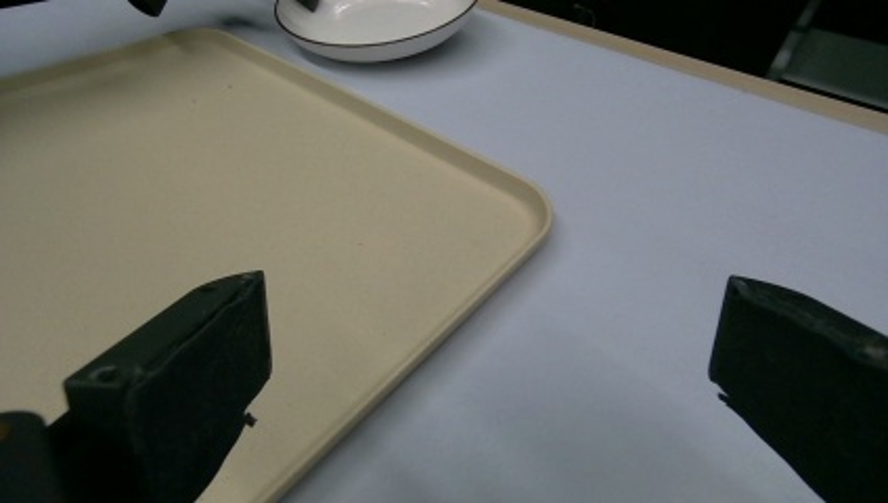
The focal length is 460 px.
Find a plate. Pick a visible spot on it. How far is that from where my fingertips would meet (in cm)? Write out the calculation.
Where the fingertips would meet: at (479, 277), depth ≈ 11.2 cm
Plate: at (357, 30), depth ≈ 42.6 cm
Ahead = object depth − fingertip depth = 42.6 − 11.2 = 31.4 cm
Right of the fingertips ≈ -9.0 cm
Down from the fingertips ≈ -21.4 cm
Total distance = √(ahead² + right² + down²) = √(31.4² + (-9.0)² + (-21.4)²) = 39.1 cm
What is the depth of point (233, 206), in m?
0.258
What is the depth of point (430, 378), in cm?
19.3
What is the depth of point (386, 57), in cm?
37.5
